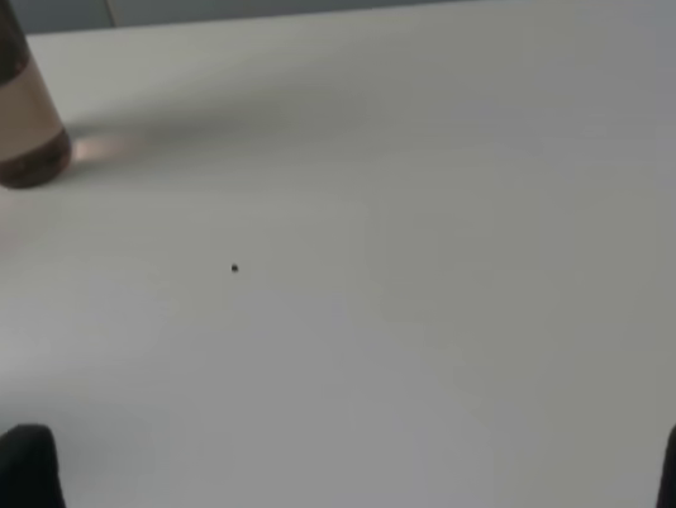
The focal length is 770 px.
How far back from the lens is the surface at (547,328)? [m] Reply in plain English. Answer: Relative to the camera, the surface at (547,328) sits at a depth of 0.40 m.
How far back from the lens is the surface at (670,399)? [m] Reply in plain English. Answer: Relative to the camera, the surface at (670,399) sits at a depth of 0.36 m.
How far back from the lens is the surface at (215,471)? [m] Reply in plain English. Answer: Relative to the camera, the surface at (215,471) sits at a depth of 0.36 m.
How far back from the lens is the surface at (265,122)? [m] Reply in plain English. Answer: Relative to the camera, the surface at (265,122) sits at a depth of 0.53 m.
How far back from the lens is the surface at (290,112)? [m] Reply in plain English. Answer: Relative to the camera, the surface at (290,112) sits at a depth of 0.54 m.
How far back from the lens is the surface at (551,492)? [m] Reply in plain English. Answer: Relative to the camera, the surface at (551,492) sits at a depth of 0.34 m.
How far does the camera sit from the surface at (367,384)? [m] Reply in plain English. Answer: Relative to the camera, the surface at (367,384) sits at a depth of 0.38 m.
